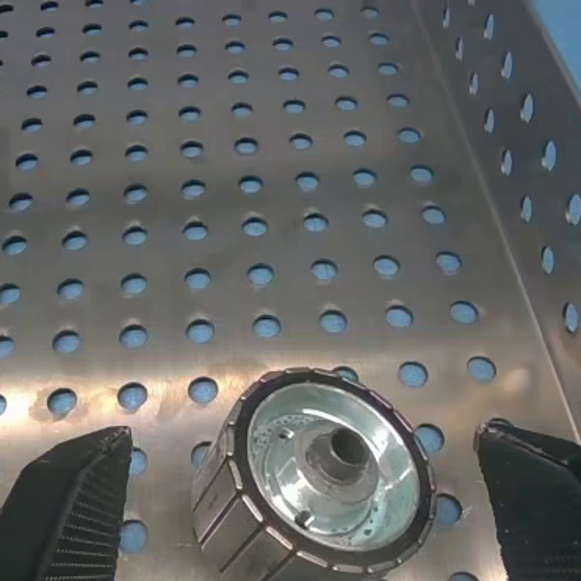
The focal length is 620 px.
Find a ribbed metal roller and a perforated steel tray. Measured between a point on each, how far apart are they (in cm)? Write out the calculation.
Ribbed metal roller: at (315, 490), depth: about 10.0 cm
Perforated steel tray: at (212, 188), depth: about 17.7 cm
Gap in the image plane: about 7.4 cm
Depth gap = 17.7 - 10.0 = 7.7 cm
Total distance = sqrt(gap in the image plane^2 + depth gap^2) = sqrt(7.4^2 + 7.7^2) = 10.7 cm
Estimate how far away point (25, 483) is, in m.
0.078
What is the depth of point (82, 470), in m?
0.082
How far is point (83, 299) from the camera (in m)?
0.158
